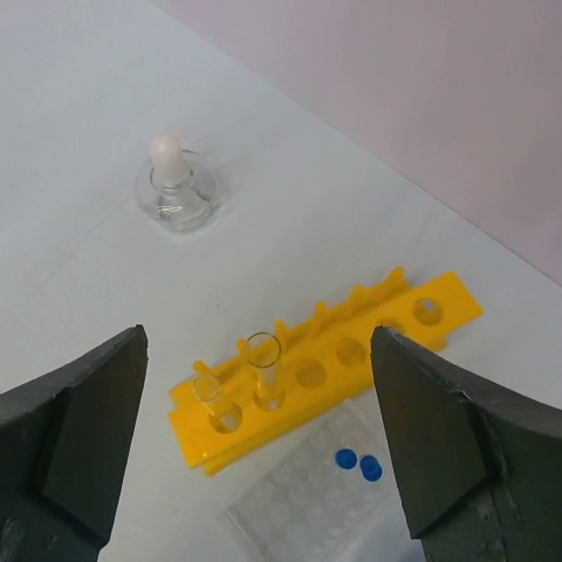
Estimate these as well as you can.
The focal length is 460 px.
Centering the tool tip on the yellow holed tube rack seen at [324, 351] calls for a sideways translation of 47 mm to the right.
